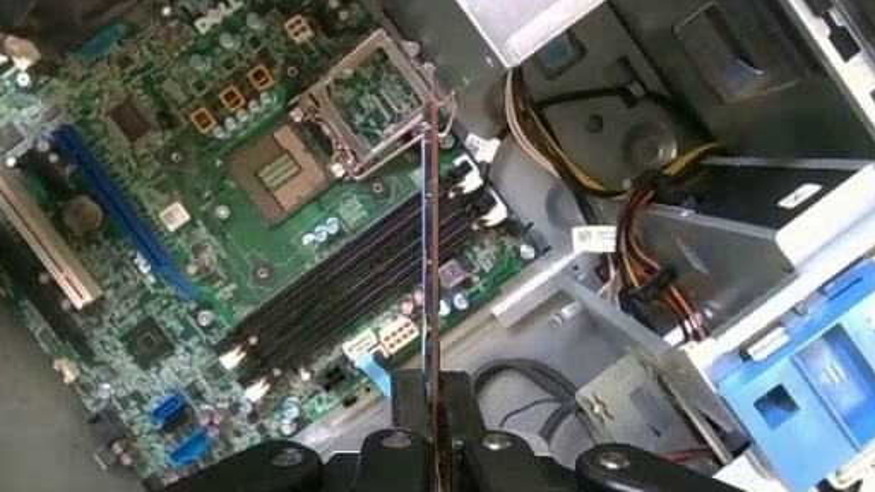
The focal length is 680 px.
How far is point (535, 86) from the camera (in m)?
0.360
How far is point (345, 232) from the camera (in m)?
0.354
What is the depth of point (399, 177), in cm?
35.3
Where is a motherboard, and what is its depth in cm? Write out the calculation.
Position in the image: (187, 194)
Opposite edges: (36, 341), (427, 71)
Apparent size = √((427 - 36)² + (341 - 71)²) = 475 px
Real size ≈ 24.8 cm
Distance = focal length · real size / apparent size = 680 · 24.8 / 475 = 35.5 cm
